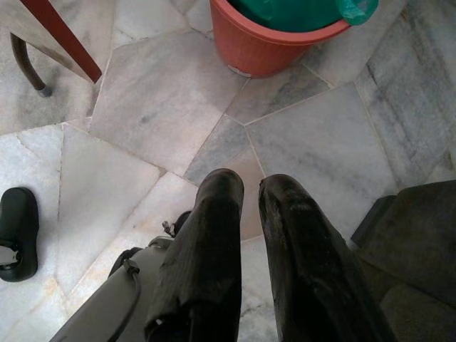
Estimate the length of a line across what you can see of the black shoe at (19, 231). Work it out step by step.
True size ≈ 19.2 cm
Opposite edges: (19, 187), (19, 281)
Size in pixels = 281 − 187 = 94 px
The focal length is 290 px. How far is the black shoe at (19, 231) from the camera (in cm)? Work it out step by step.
Depth = focal length × true size / size in pixels = 290 × 19.2 / 94 = 59.2 cm
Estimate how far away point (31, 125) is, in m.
0.609
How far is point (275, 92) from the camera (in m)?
0.656
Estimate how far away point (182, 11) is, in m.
0.641
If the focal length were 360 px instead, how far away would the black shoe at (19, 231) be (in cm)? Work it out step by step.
Depth = focal length × true size / size in pixels = 360 × 19.2 / 94 = 73.5 cm
